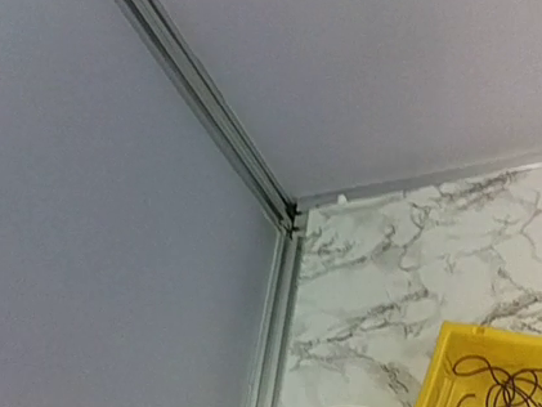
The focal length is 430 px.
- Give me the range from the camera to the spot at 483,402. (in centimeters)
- about 33.5 cm
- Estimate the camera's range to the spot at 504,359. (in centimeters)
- about 31.9 cm
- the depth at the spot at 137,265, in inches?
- about 16.0 in
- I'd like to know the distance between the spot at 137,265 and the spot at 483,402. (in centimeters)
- about 35.3 cm
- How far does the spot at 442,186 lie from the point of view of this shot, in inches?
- about 21.1 in
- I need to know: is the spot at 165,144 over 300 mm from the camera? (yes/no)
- yes
